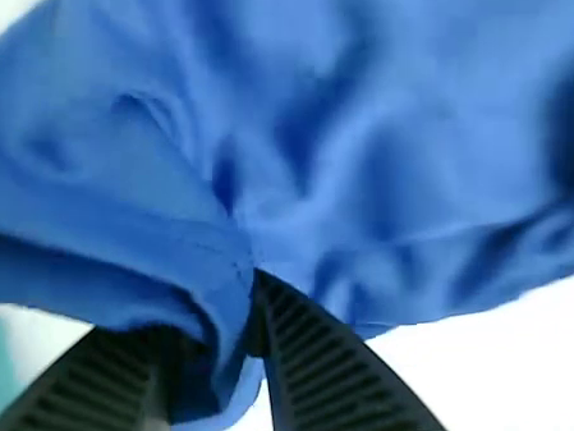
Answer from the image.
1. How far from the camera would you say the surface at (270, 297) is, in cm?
11.7 cm.
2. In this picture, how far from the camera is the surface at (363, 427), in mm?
It's roughly 85 mm from the lens.
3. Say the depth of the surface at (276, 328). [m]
I'd say 0.108 m.
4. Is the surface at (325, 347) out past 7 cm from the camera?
yes
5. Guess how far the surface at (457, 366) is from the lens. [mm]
Somewhere near 223 mm.
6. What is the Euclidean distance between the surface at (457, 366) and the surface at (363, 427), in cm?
Close to 15.0 cm.
